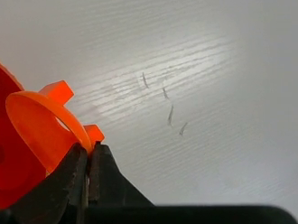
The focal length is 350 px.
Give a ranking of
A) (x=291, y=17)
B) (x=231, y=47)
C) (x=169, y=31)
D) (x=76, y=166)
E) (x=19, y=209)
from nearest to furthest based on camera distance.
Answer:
(x=19, y=209) → (x=76, y=166) → (x=169, y=31) → (x=231, y=47) → (x=291, y=17)

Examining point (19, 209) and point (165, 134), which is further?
point (165, 134)

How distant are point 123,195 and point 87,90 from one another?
8.22 inches

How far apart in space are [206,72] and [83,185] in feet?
0.80

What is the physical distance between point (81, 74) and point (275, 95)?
19.1 cm

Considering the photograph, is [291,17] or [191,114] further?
[291,17]

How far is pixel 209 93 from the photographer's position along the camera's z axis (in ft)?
1.09

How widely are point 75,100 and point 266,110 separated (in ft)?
0.61

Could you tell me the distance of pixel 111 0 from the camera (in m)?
0.29

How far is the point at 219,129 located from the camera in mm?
335

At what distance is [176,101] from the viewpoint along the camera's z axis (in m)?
0.32

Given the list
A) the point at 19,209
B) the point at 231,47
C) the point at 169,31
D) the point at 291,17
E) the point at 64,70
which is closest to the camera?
the point at 19,209

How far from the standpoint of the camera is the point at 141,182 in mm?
308

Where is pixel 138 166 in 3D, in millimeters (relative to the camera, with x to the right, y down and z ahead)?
(-10, 47, 307)

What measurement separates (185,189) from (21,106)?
0.655 ft

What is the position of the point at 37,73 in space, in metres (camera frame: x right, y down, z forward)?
(-0.089, -0.031, 0.273)

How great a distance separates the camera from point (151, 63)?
310mm

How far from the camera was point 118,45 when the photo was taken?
0.30 metres

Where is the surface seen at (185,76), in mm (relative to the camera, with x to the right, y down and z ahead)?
(32, -32, 322)

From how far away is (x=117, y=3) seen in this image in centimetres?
29.8

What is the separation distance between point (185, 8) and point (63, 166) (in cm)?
24.4

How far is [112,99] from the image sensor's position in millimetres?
297

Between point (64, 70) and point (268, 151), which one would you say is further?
point (268, 151)
